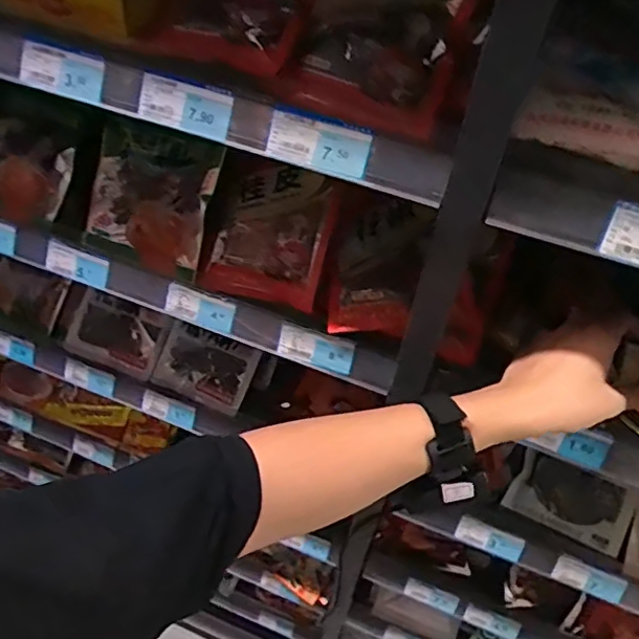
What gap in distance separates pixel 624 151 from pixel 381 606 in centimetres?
86.8

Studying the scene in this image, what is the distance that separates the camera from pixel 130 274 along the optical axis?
0.622m

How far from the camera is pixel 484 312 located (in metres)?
0.624

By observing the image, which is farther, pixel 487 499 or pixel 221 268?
pixel 487 499

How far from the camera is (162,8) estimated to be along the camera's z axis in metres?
0.512

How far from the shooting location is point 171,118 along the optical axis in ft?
1.517

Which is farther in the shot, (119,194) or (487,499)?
(487,499)

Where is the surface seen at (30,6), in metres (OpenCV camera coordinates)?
(-0.215, -0.233, 0.448)

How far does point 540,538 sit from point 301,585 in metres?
0.487

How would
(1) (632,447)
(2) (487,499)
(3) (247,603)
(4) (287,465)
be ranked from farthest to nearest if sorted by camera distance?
1. (3) (247,603)
2. (2) (487,499)
3. (1) (632,447)
4. (4) (287,465)

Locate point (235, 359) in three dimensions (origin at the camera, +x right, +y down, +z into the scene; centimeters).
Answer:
(-11.0, 5.3, 78.2)

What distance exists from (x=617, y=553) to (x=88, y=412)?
76.7 centimetres

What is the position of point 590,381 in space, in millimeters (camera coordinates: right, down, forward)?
(212, 49, 469)

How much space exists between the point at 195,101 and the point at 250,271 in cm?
19.7

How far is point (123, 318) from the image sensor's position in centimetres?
78.5

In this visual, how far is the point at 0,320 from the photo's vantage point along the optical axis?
0.805 metres

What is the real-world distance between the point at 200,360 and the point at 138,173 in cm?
27.2

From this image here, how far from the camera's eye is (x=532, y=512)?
27.19 inches

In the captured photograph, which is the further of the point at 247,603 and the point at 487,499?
the point at 247,603

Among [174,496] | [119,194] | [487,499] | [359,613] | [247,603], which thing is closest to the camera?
[174,496]

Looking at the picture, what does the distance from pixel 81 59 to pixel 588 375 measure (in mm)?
460

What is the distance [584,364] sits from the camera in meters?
0.472

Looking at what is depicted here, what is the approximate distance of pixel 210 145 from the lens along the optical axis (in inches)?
23.19
